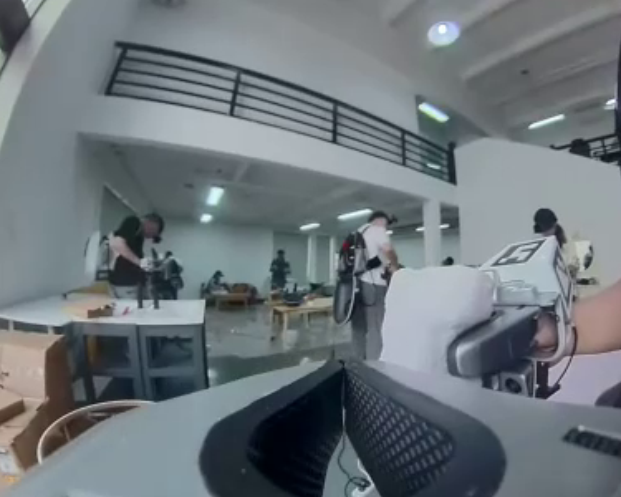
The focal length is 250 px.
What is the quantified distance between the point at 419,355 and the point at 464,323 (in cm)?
3.7

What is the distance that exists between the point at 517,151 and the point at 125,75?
603.1cm

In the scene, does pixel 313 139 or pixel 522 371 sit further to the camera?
pixel 313 139

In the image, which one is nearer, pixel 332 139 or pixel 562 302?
pixel 562 302

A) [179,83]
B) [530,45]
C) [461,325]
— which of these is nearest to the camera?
[461,325]

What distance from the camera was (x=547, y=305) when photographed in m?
0.16

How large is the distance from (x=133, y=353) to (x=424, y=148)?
531.2cm

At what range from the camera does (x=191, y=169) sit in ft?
12.81

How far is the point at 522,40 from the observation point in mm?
3327

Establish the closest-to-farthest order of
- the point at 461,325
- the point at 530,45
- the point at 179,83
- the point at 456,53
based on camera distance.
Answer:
the point at 461,325, the point at 179,83, the point at 530,45, the point at 456,53

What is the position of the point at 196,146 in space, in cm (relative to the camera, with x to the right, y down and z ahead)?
(-128.0, -111.3, 255.7)

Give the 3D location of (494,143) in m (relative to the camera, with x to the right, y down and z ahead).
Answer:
(3.462, -1.998, 3.810)

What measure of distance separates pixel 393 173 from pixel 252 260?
15.091 ft

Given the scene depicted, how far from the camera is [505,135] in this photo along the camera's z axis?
6153 mm

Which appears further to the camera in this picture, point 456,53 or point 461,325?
point 456,53

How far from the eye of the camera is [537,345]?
0.17 metres

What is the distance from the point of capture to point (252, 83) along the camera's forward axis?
301.9 centimetres

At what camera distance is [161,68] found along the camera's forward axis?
2.50 metres

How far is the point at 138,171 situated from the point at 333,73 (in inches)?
148.23

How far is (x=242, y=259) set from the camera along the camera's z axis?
6.85 m

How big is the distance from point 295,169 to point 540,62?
6485mm

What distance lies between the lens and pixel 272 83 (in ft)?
10.31

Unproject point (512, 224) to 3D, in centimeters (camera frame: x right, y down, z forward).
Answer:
(343.9, -39.0, 350.4)
